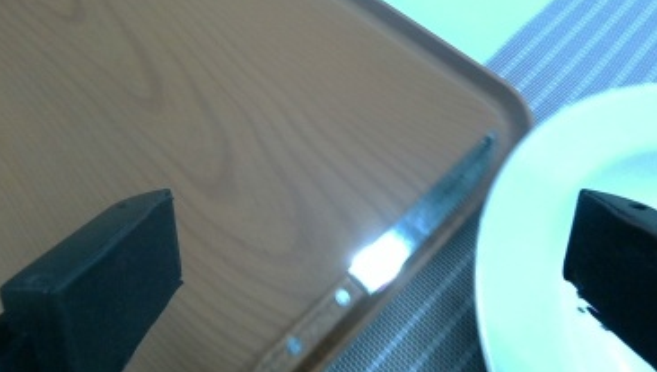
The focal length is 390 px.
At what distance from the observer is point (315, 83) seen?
0.740 ft

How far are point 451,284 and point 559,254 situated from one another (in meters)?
0.045

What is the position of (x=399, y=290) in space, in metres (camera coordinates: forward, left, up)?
(0.172, -0.031, -0.046)

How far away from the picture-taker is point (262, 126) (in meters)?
0.215

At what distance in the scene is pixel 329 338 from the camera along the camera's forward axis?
0.165m

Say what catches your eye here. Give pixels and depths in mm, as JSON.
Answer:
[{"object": "knife", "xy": [385, 257], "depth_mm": 179}, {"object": "tray", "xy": [431, 119], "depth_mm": 211}]

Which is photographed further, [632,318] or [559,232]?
[559,232]

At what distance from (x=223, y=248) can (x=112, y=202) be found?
2.58 inches

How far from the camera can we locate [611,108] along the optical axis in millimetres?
174

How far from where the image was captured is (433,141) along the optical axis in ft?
0.673

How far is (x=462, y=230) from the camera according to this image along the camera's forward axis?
0.185 metres

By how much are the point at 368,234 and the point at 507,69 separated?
0.133 metres

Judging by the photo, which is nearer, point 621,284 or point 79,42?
point 621,284

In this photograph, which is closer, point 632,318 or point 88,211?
point 632,318

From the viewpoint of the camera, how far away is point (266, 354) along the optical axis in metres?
0.165

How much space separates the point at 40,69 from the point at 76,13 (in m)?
0.049

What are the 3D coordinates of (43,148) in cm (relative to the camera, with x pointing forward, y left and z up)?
(21.6, 15.7, 2.1)

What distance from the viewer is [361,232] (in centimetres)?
18.6
